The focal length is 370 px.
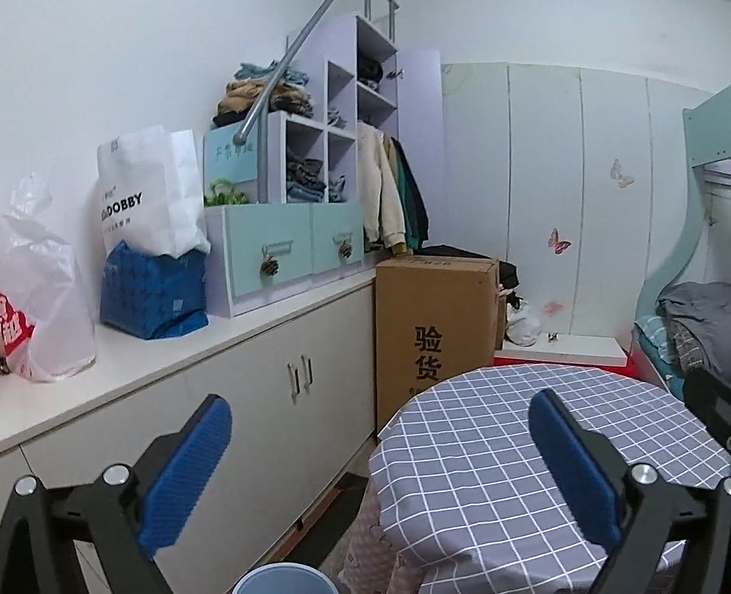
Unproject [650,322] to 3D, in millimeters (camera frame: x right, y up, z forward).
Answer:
(1460, -136, 1489)

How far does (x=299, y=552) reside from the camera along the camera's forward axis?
3.282 ft

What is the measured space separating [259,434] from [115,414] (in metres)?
0.439

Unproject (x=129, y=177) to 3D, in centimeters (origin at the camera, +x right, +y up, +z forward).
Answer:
(-56.6, 28.1, 72.0)

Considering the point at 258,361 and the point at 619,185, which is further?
the point at 619,185

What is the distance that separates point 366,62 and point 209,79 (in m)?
0.879

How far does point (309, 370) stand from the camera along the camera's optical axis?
1073mm

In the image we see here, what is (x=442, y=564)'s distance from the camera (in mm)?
328

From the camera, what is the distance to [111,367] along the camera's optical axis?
23.91 inches

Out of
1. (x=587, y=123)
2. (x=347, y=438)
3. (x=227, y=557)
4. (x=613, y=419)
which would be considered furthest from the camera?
(x=587, y=123)

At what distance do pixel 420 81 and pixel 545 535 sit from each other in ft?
6.694

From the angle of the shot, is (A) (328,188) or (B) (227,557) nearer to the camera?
(B) (227,557)

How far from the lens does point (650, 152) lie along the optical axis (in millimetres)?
1394

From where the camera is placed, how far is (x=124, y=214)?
0.739 metres

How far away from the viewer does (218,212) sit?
882 mm

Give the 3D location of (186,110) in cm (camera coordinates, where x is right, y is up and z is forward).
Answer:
(-63.2, 64.8, 107.2)

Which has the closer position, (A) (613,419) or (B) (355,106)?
(A) (613,419)

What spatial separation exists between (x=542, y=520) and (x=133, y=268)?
2.992ft

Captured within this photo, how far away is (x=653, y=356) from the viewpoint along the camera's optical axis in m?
1.332

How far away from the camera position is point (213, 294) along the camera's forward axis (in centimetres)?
94.9

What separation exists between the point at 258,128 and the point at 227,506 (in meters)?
1.063

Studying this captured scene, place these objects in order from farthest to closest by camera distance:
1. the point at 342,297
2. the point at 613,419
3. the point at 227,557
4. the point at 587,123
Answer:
1. the point at 587,123
2. the point at 342,297
3. the point at 227,557
4. the point at 613,419

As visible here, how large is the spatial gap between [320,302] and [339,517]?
0.780 meters
